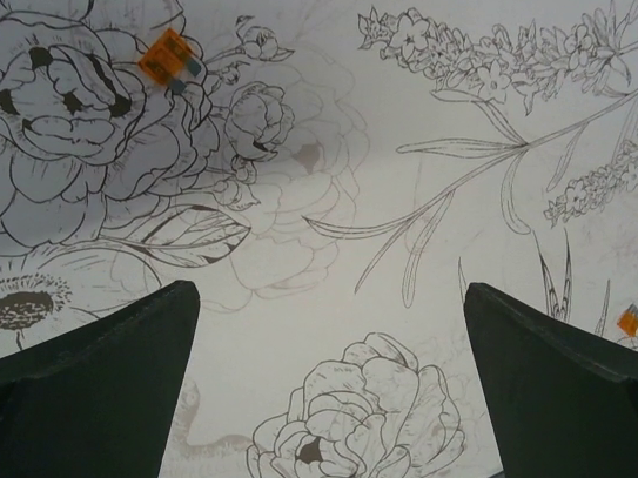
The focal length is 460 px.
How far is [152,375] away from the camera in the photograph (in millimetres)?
116

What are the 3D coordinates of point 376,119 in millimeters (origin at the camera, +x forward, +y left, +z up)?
(213, -27, 56)

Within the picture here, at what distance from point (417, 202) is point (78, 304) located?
6.27 inches

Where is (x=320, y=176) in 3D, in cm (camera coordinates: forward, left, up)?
(20.9, -0.1, 2.8)

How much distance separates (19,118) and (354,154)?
13.1 cm

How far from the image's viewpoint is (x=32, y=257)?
176mm

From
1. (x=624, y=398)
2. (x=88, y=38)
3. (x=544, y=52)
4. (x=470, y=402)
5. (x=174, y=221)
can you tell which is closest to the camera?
(x=624, y=398)

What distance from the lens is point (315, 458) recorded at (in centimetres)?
24.7

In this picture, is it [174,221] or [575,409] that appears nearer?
[575,409]

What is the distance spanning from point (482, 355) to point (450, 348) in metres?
0.14

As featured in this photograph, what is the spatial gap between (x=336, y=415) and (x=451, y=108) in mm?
169

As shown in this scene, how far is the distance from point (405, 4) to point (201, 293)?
0.519 feet

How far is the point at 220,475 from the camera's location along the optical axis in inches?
8.95

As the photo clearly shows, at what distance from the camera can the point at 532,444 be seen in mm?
98

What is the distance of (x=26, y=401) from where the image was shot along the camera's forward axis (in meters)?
0.07

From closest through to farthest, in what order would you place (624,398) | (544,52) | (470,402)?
(624,398) → (544,52) → (470,402)

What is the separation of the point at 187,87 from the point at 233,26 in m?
0.03

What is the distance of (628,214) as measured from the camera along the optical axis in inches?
11.55

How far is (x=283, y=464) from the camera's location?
24.0 centimetres

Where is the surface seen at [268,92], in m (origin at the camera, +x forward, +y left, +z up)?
(0.192, 0.021, 0.061)

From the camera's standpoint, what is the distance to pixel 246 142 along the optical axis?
19.4 cm

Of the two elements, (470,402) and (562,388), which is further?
(470,402)

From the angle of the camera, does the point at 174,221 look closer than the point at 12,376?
No
